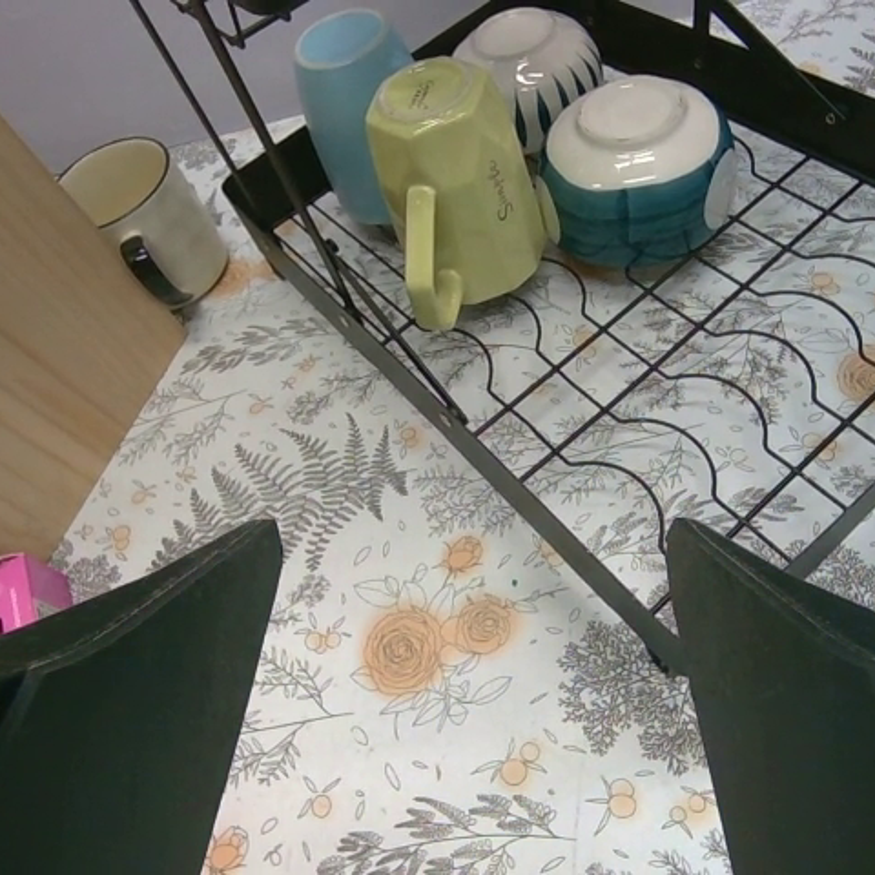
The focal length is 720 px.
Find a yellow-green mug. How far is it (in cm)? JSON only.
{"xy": [458, 183], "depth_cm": 35.1}
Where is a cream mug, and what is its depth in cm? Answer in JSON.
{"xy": [148, 219], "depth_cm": 44.6}
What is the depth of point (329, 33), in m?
0.406
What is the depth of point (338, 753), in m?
0.332
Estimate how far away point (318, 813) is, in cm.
32.0
